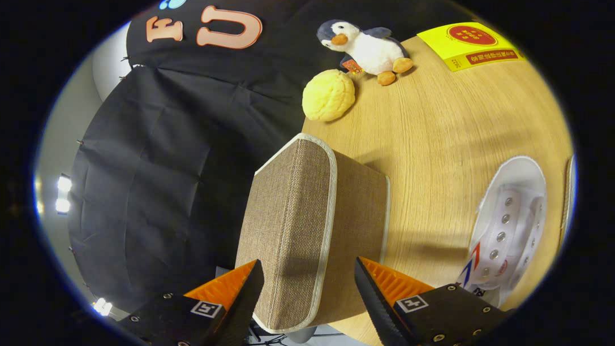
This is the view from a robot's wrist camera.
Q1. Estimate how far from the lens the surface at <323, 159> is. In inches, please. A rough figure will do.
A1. 8

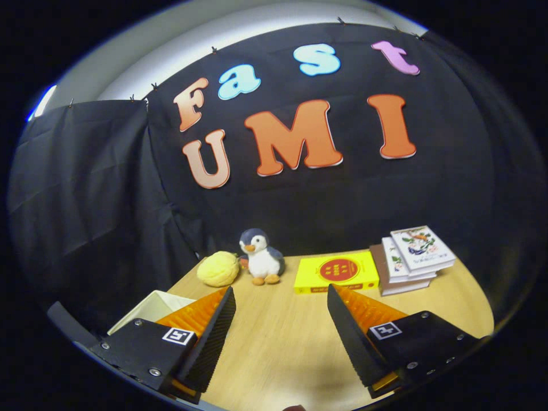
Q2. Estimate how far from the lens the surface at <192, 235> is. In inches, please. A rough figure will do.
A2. 44

